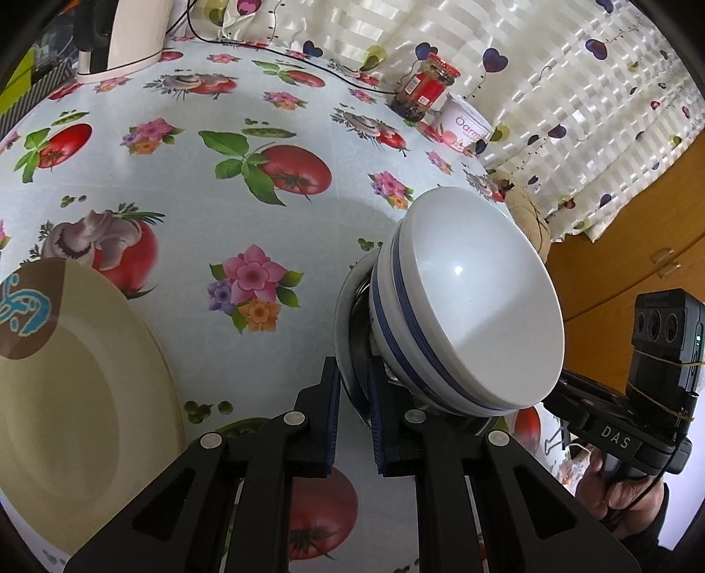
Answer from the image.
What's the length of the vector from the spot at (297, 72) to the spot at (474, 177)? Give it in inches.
13.9 in

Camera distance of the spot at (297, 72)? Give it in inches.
12.4 in

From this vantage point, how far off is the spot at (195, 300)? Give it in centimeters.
13.4 cm

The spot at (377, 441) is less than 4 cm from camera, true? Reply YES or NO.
NO

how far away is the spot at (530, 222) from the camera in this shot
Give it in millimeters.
577 mm

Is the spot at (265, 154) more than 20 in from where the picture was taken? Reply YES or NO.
NO

